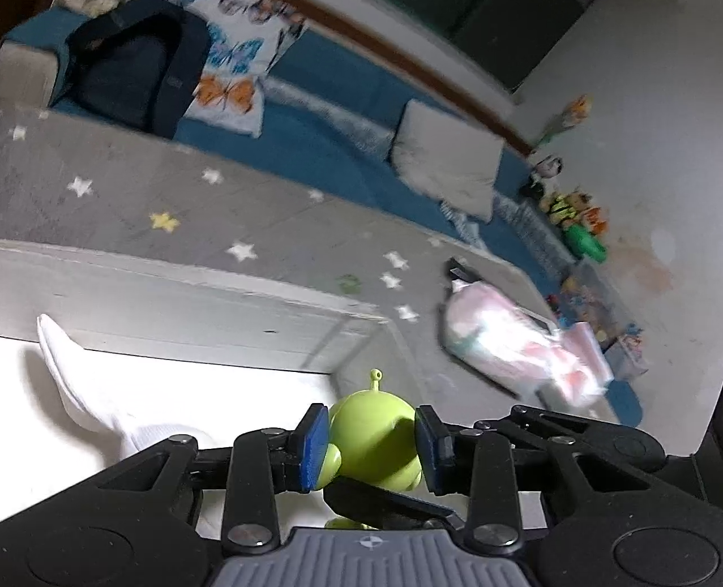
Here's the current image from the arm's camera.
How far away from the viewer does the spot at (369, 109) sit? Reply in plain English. The camera is separated from the spot at (369, 109) by 178.7 cm.
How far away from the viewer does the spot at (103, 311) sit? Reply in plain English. The camera is separated from the spot at (103, 311) by 19.1 cm.
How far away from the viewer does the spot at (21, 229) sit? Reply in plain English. The camera is separated from the spot at (21, 229) by 22.9 cm.
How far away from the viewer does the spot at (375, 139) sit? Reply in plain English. The camera is separated from the spot at (375, 139) by 184.9 cm.
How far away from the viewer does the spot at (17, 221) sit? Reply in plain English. The camera is separated from the spot at (17, 221) by 23.0 cm.
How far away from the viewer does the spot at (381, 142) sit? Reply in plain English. The camera is separated from the spot at (381, 142) by 187.1 cm.
